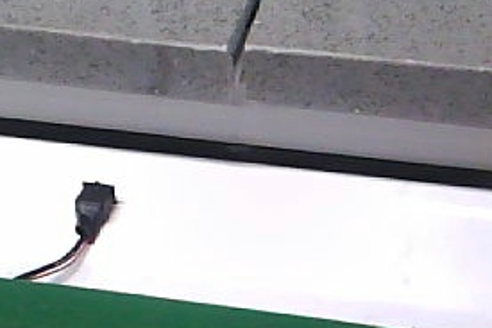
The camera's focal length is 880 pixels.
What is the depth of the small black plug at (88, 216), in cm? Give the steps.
Physical size ≈ 3.5 cm
Edge pixels: (81, 235), (103, 184)
Size in pixels = √((103 − 81)² + (235 − 184)²) = 56 px
Depth = focal length × physical size / size in pixels = 880 × 3.5 / 56 = 55.0 cm
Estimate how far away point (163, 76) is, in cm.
52.6
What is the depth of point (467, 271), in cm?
49.9
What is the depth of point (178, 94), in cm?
53.3
